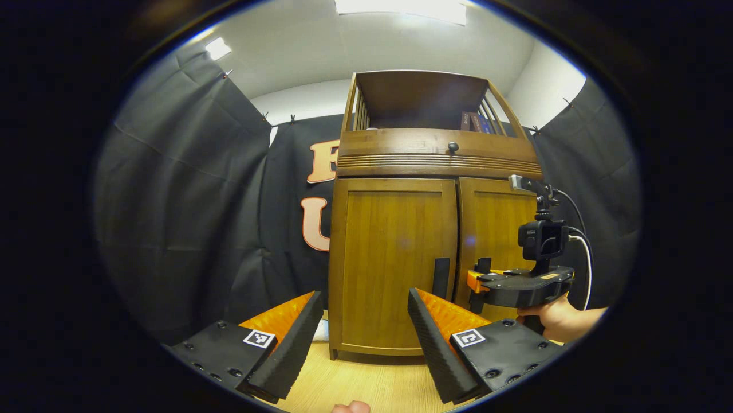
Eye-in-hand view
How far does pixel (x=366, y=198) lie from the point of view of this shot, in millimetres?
I'd estimate 428mm.
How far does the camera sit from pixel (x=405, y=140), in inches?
That's 17.4in.
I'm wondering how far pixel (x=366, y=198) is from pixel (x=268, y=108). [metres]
Straight line: 2.899m.
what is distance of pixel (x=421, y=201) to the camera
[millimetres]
Depth: 403mm.
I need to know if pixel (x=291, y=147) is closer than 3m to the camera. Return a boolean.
true
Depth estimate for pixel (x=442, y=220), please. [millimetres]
About 387mm from the camera.
